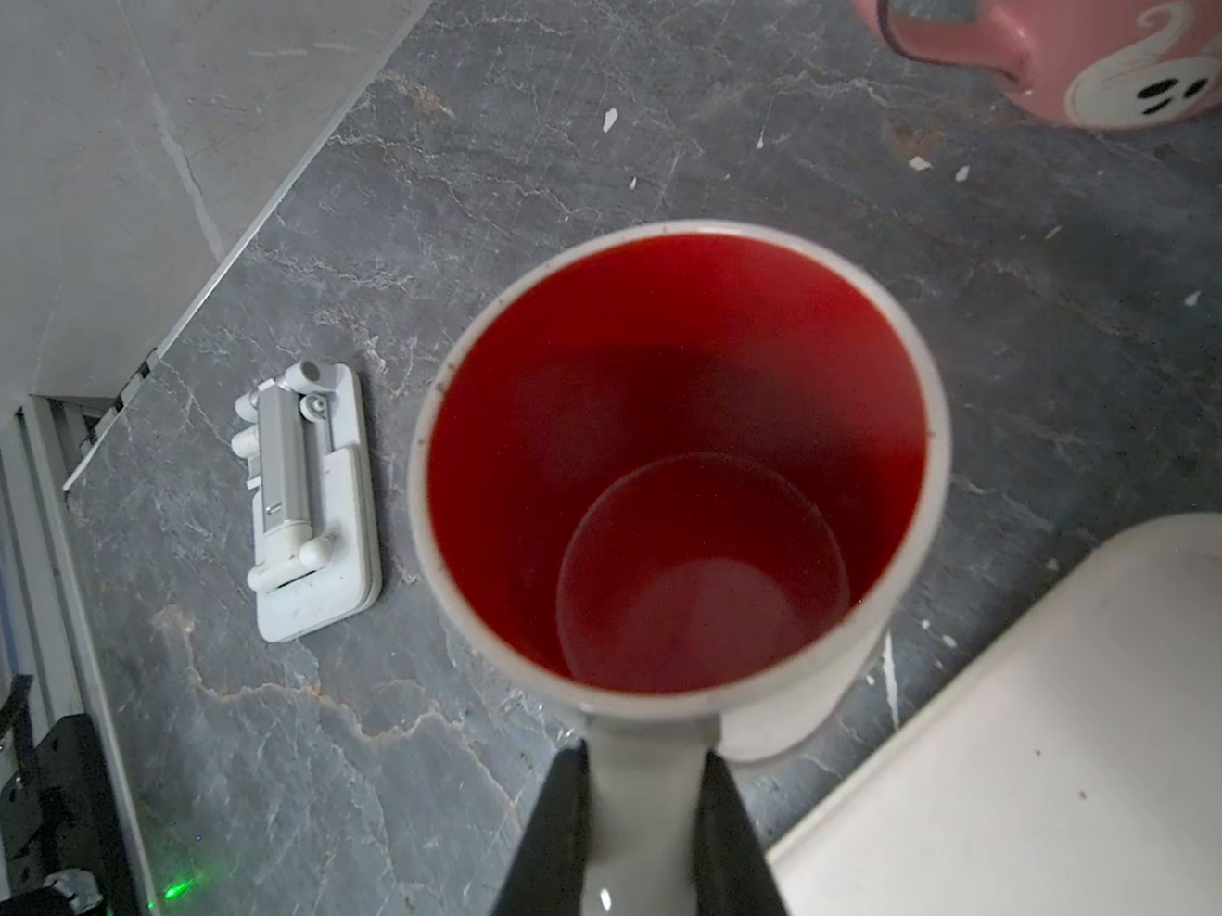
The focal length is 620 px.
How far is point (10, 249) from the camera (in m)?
0.365
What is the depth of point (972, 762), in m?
0.170
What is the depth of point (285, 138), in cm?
41.5
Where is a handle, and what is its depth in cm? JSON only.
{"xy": [644, 763], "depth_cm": 8.4}
